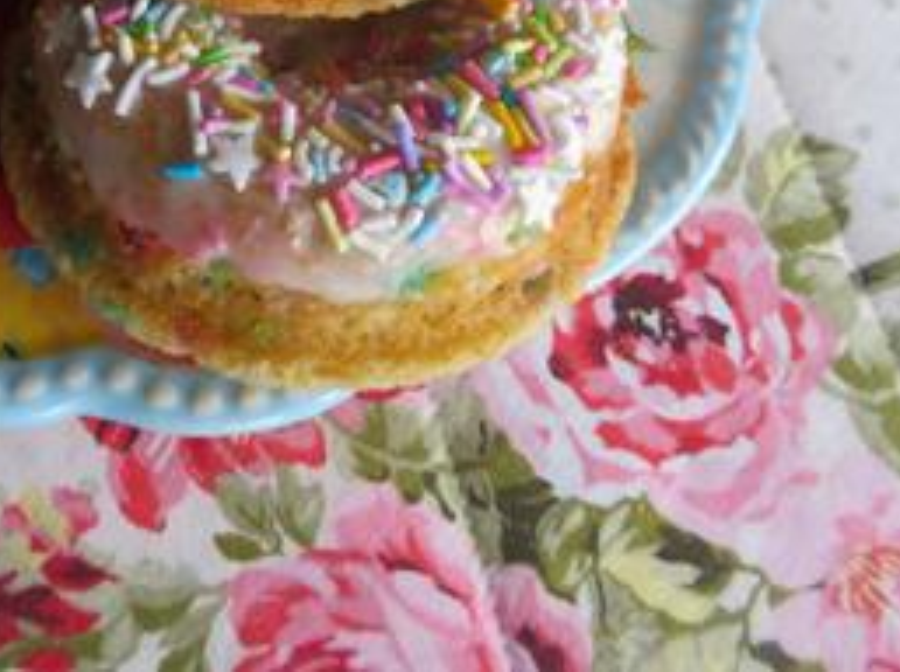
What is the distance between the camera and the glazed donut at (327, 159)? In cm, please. 34.7 cm
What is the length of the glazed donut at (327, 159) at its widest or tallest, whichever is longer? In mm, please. 78 mm
